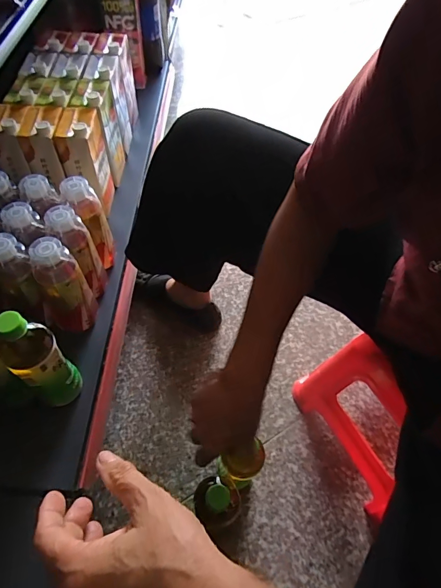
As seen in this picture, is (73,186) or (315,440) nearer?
(73,186)

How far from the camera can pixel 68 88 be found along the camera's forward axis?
0.77 meters

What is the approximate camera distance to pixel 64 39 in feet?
2.94

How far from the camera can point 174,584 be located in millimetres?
194

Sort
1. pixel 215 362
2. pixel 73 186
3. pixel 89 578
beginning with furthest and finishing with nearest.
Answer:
pixel 215 362, pixel 73 186, pixel 89 578

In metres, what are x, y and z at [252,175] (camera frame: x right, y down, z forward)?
(0.045, -0.169, 0.548)

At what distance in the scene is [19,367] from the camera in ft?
1.60

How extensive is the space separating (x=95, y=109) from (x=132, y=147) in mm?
268

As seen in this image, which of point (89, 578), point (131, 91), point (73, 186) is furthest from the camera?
point (131, 91)

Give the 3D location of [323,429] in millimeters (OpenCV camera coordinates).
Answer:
(207, 272, 765)

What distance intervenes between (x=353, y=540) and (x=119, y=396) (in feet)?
1.66

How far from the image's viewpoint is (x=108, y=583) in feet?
0.66

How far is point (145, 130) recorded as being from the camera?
1089 mm

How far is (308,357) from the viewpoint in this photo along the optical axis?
857 millimetres

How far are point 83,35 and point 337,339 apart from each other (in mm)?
930

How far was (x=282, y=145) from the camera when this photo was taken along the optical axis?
501mm

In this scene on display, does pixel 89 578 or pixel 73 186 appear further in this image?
pixel 73 186

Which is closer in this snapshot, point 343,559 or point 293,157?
point 293,157

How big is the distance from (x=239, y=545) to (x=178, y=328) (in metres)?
0.44

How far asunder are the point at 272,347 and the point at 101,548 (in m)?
0.26

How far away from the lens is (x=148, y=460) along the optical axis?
2.355ft

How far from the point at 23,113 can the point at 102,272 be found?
1.127 ft

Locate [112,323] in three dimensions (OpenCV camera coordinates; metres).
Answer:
(-0.202, 0.055, 0.717)
